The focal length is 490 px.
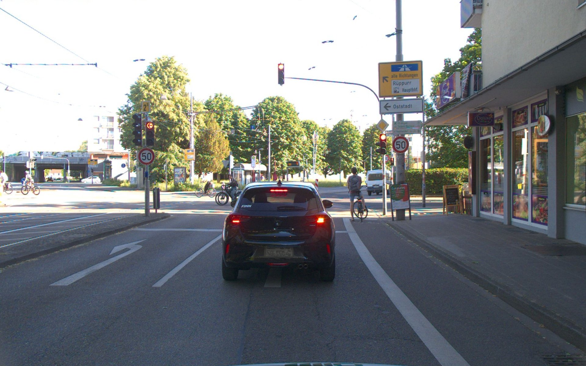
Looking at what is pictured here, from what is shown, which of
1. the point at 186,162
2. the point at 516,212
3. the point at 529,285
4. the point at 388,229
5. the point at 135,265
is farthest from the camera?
the point at 186,162

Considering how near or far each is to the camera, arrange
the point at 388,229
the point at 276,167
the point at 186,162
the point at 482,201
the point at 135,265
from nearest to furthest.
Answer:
1. the point at 135,265
2. the point at 388,229
3. the point at 482,201
4. the point at 186,162
5. the point at 276,167

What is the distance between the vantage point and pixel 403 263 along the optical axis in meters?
9.00

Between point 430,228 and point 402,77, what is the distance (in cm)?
621

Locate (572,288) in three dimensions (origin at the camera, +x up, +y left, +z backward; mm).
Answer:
(-1316, -3482, -6257)

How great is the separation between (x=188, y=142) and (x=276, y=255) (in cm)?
5772

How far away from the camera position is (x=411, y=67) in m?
17.5

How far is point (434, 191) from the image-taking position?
36801mm

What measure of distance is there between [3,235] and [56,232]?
124 centimetres

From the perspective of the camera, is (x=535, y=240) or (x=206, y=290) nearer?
(x=206, y=290)

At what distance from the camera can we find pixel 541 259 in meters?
8.07

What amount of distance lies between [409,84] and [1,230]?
13.6 meters

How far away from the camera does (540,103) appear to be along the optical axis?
1191 centimetres

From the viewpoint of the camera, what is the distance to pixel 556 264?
768 cm

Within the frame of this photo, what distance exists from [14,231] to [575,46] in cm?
1390

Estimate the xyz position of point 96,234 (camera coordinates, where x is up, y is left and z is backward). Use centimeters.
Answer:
(-125, 481, -1178)

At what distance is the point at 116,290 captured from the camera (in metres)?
6.62

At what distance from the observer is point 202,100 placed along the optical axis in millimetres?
61521

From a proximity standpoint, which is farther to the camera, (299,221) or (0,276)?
(0,276)

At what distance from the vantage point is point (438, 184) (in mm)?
36833

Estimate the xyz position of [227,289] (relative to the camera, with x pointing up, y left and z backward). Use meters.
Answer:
(-1.46, 0.98, -6.89)

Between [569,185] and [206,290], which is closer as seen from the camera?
[206,290]

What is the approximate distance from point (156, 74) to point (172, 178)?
40.4 ft
